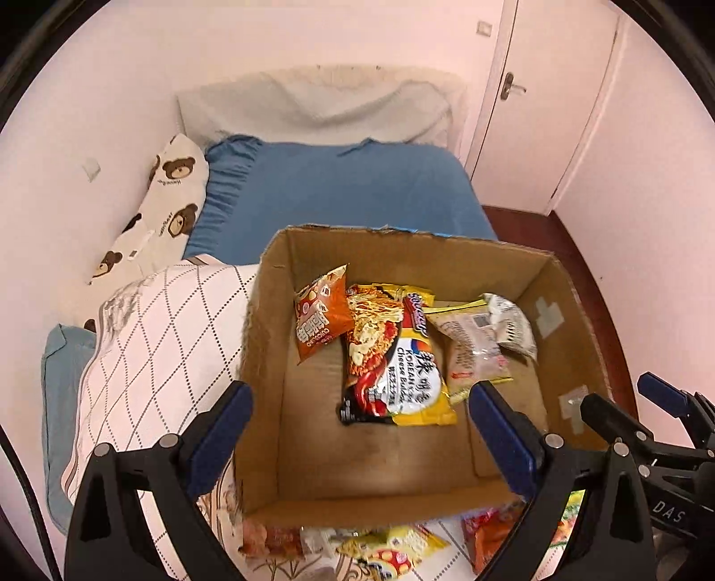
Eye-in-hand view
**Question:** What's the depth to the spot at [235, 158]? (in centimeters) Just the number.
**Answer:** 112.5

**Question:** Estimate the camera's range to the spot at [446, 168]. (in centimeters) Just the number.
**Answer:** 115.4

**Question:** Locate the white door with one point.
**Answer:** [550, 103]

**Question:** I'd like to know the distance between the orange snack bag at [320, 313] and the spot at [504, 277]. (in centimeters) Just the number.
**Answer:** 22.6

